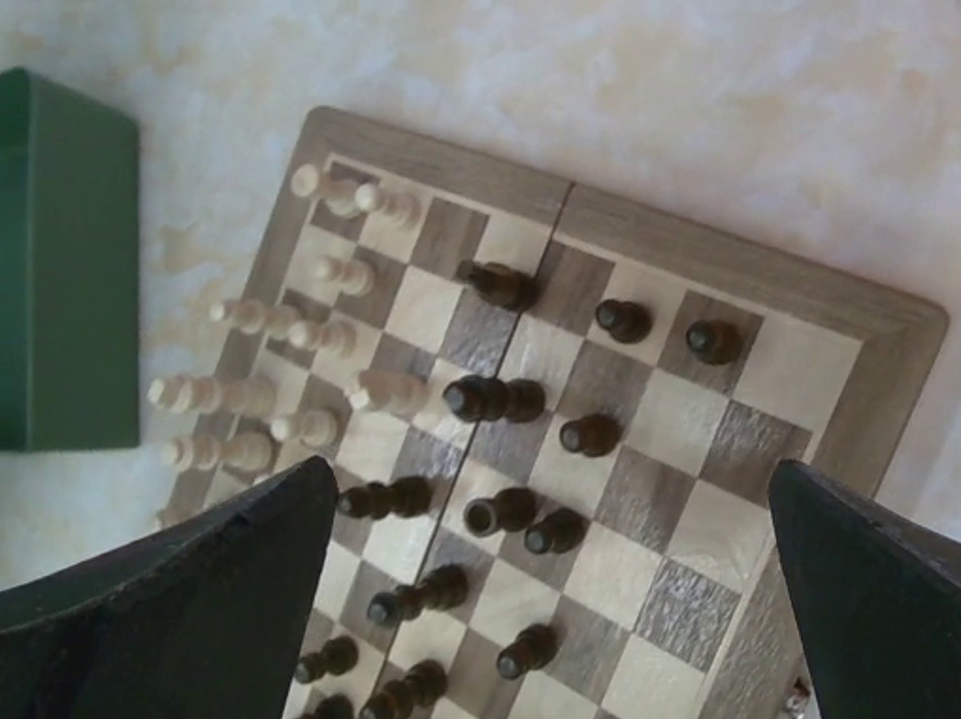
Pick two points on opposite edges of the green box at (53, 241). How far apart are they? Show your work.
True size: about 18.6 cm
Opposite edges: (53, 83), (53, 448)
Size in the image = 448 - 83 = 365 px
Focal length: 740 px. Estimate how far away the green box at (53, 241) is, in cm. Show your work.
Distance = focal length * true size / size in the image = 740 * 18.6 / 365 = 37.7 cm
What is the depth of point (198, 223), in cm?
39.7
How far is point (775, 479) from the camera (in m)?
0.151
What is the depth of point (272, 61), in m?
0.384
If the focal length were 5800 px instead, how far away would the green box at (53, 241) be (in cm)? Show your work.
Distance = focal length * true size / size in the image = 5800 * 18.6 / 365 = 295.6 cm
